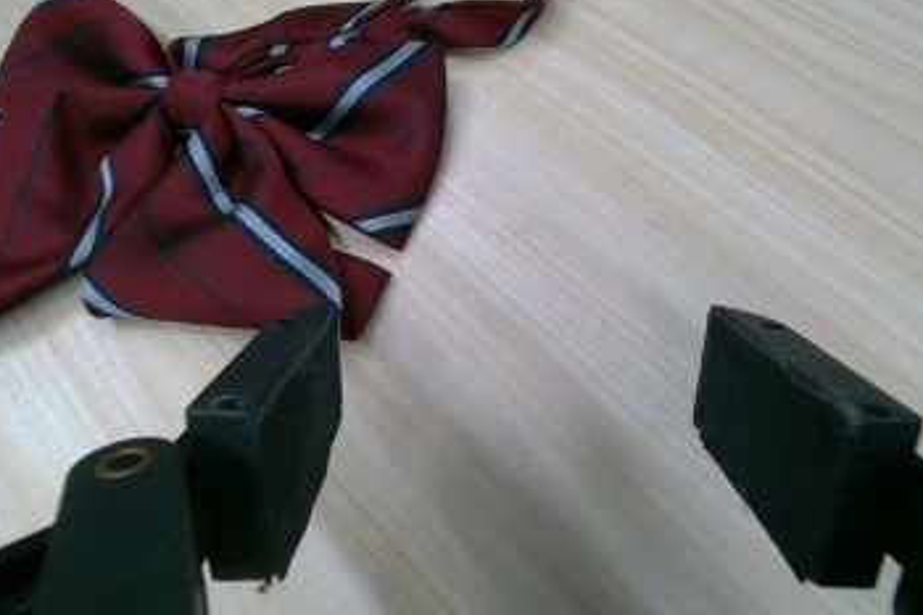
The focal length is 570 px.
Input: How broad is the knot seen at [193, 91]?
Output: Approx. 14 mm
